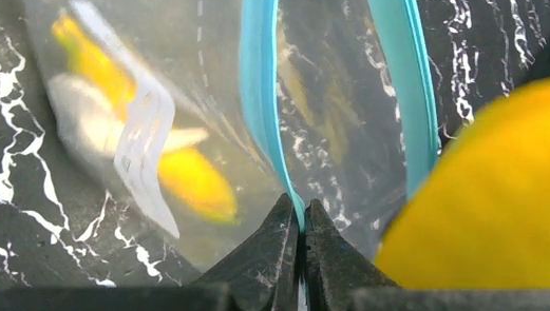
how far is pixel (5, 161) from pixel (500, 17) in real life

about 23.0 inches

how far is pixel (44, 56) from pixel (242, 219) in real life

about 7.8 inches

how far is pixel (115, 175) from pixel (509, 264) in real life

about 12.4 inches

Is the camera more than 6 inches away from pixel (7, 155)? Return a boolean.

true

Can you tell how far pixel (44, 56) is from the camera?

about 12.9 inches

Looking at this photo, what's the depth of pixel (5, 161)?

about 12.6 inches

